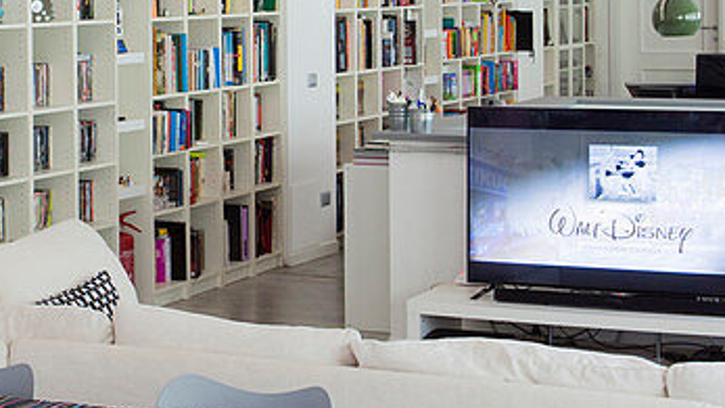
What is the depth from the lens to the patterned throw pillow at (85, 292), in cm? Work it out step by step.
Edges: (39, 299), (113, 314)
Real size across the line of sight ~ 27.9 cm
Apparent size = sqrt((113 - 39)**2 + (314 - 299)**2) = 76 px
Focal length ~ 1750 px
Distance = focal length * real size / apparent size = 1750 * 27.9 / 76 = 642.4 cm
